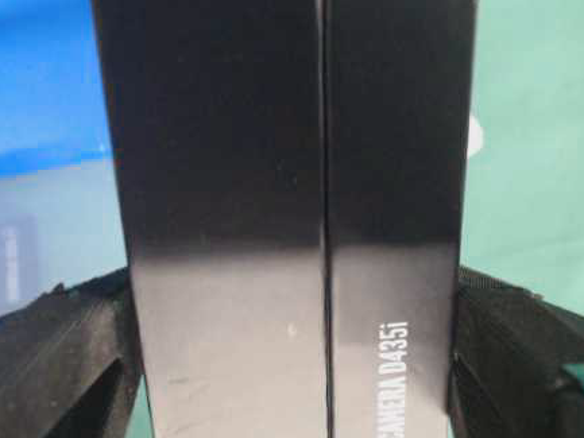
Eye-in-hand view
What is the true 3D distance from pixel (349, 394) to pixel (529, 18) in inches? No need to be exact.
15 in.
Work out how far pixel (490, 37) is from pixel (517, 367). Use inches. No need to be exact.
15 in.
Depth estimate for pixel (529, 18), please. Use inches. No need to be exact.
18 in.
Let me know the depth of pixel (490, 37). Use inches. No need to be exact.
18 in.
